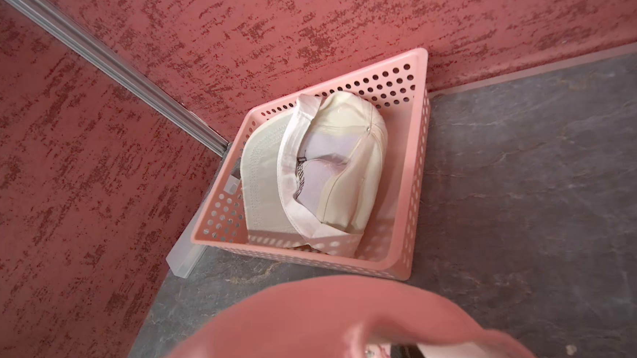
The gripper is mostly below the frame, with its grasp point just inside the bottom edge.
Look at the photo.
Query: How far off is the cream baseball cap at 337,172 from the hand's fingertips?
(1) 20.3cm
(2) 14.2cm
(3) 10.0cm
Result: (1) 20.3cm
